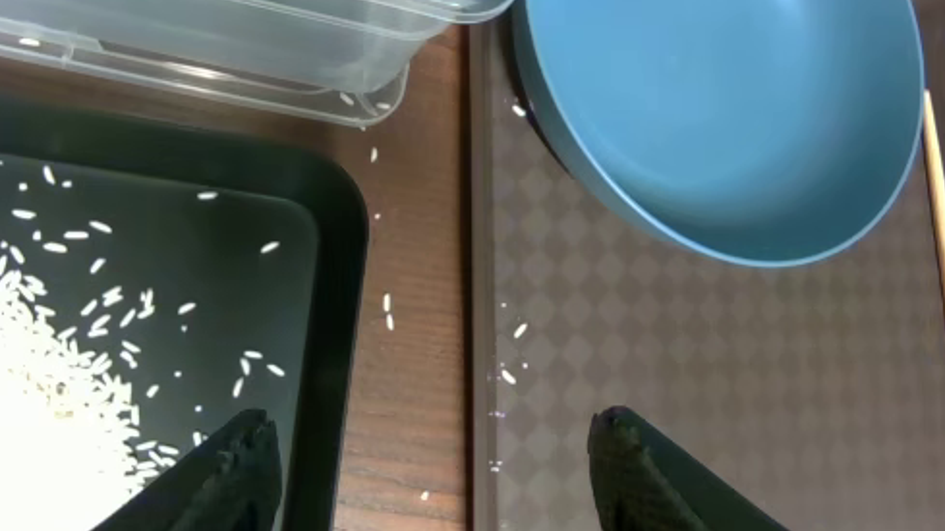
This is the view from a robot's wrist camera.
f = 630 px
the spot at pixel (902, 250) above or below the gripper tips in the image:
Above
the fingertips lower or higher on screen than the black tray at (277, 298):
Lower
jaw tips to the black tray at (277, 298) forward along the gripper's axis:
12.3 centimeters
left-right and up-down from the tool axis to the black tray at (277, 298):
Left 5.5 centimeters / down 5.5 centimeters
